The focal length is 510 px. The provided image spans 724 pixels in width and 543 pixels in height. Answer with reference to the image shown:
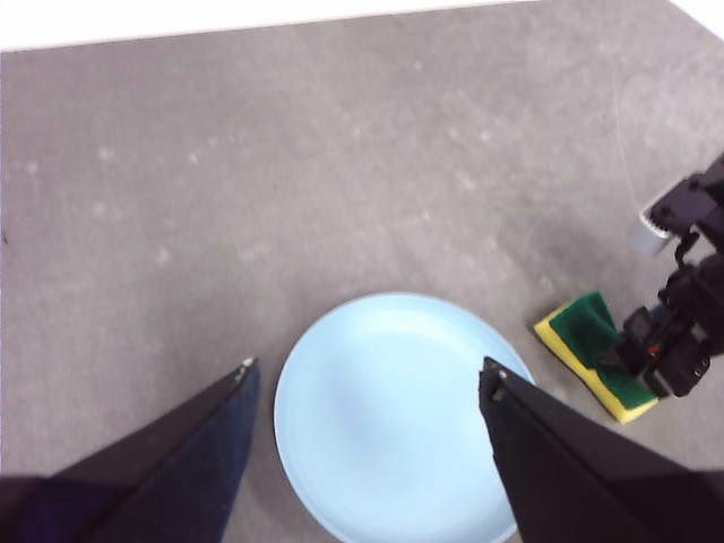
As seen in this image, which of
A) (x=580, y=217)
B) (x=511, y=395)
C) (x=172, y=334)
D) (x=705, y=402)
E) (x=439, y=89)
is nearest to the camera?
(x=511, y=395)

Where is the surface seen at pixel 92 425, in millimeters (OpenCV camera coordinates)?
(-197, 108, 365)

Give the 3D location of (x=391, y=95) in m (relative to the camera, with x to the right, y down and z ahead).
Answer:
(0.027, -0.224, 0.650)

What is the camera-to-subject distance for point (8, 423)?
1.171 ft

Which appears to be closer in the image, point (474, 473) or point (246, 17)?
point (474, 473)

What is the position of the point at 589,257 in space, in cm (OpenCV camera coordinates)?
(22.8, -1.6, 53.6)

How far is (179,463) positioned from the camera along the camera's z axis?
86 millimetres

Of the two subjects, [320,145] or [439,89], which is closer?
[320,145]

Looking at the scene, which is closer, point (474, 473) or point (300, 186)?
point (474, 473)

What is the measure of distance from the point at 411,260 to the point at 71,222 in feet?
1.023

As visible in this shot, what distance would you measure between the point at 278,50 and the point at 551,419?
0.674 m

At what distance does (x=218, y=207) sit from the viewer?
0.501m

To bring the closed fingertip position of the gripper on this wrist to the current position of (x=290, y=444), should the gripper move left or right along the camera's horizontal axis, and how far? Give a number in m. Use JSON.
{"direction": "left", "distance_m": 0.057}

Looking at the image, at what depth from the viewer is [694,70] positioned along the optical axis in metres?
0.810

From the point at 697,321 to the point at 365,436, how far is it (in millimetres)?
249

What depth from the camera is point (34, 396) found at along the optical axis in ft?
1.215

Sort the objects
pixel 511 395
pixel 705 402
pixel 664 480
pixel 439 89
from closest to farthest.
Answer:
pixel 664 480 → pixel 511 395 → pixel 705 402 → pixel 439 89

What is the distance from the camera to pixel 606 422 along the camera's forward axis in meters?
0.426

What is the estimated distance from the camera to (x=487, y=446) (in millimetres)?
390

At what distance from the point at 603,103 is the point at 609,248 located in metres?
0.271

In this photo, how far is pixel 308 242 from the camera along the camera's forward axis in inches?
19.34

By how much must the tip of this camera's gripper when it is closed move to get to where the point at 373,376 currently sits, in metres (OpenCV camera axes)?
(0.003, 0.057, 0.280)

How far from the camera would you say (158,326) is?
1.369 ft

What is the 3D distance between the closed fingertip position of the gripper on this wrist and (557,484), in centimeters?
5.4

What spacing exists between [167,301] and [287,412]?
0.145 meters

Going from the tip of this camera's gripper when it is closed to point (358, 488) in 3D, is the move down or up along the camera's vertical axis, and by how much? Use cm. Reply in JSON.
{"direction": "down", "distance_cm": 12.5}

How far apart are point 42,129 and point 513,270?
49.8cm
